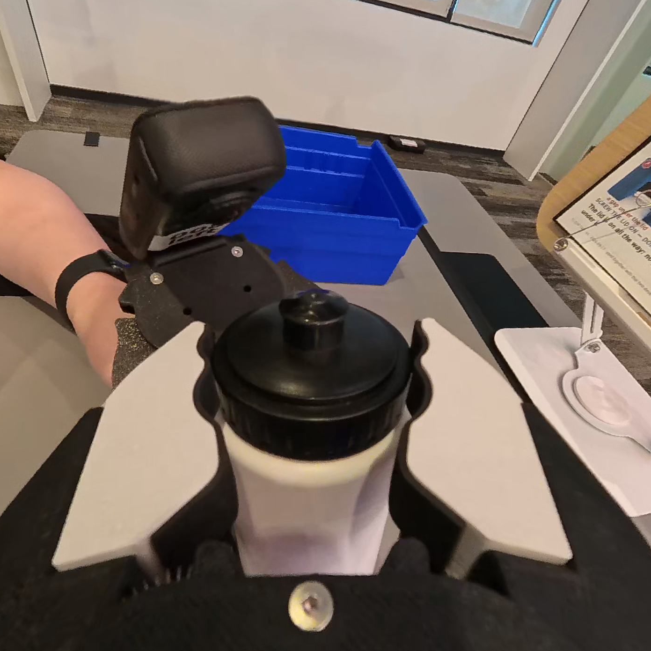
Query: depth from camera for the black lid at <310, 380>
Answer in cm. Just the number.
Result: 10.5
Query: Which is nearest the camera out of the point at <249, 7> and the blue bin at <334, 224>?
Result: blue bin at <334, 224>
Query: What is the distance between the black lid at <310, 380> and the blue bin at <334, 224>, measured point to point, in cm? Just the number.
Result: 32.0
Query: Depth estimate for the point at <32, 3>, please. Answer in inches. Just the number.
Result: 80.5
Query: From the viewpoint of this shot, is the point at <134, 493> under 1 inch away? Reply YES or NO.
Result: NO
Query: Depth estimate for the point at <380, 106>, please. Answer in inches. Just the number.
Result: 111.9
